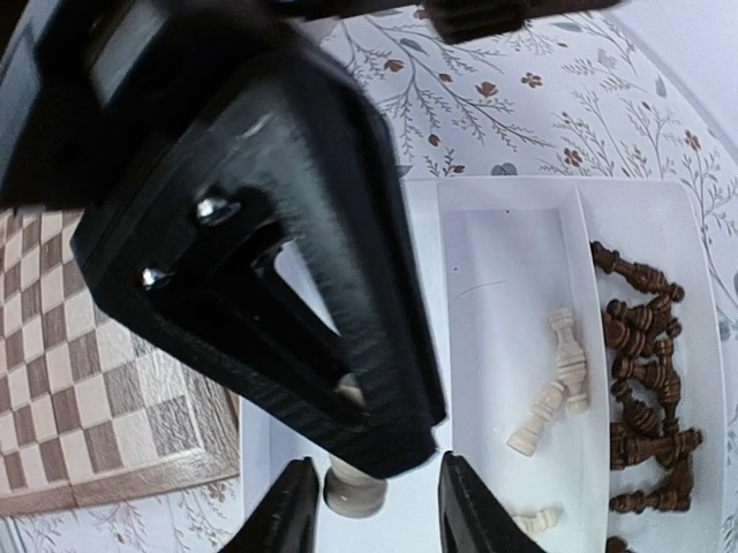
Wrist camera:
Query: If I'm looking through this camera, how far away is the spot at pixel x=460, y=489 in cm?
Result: 7.5
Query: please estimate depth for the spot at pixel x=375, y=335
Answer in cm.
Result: 6.7
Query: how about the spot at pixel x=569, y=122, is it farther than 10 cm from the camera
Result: yes
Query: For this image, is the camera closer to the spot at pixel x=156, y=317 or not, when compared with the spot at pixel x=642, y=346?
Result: yes
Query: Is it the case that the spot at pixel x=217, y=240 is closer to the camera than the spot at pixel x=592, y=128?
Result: yes
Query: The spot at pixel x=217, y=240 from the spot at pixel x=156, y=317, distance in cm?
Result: 2.1
